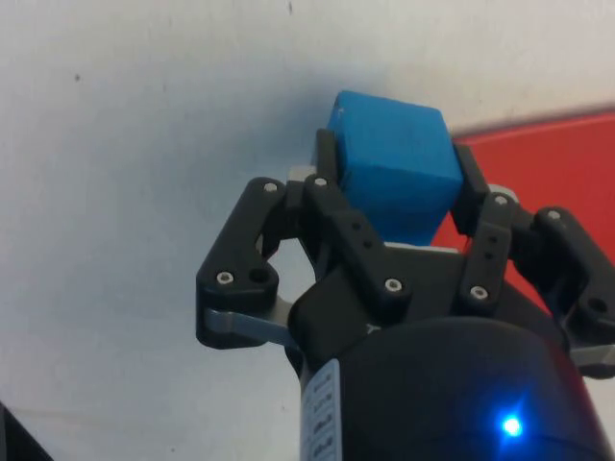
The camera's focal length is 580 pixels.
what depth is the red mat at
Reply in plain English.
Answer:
Along the camera's viewing axis, the red mat is 0.348 metres out.
